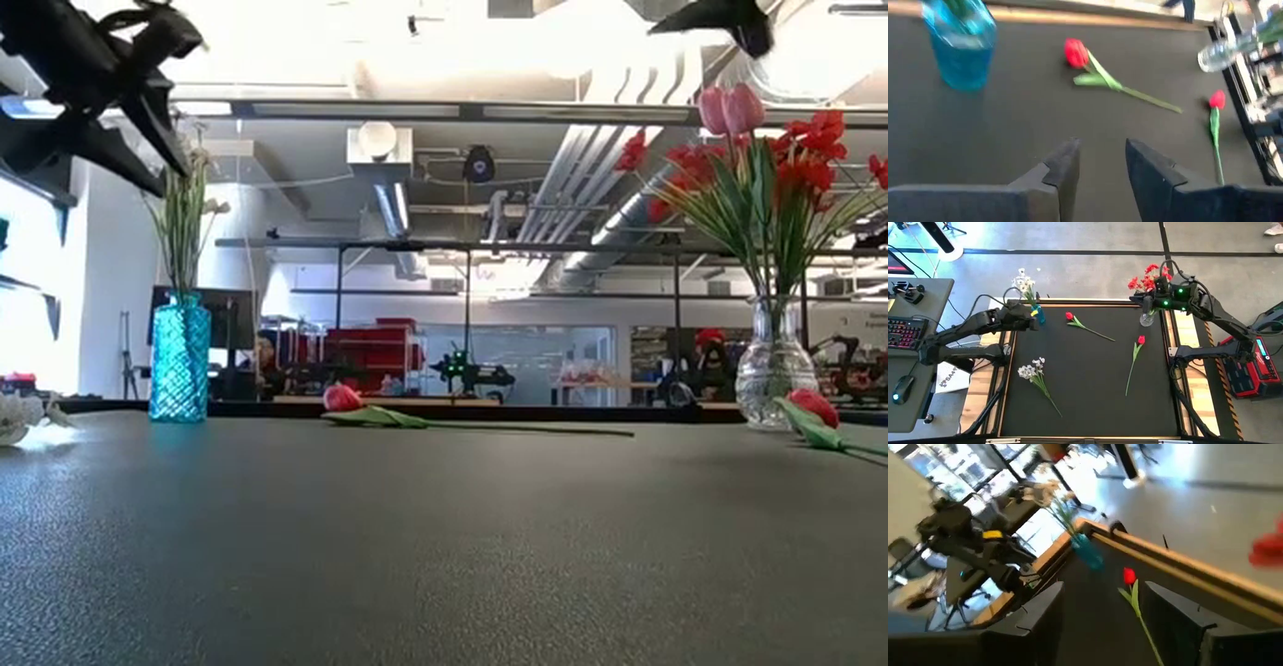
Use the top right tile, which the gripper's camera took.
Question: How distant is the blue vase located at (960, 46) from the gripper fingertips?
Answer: 15.8cm

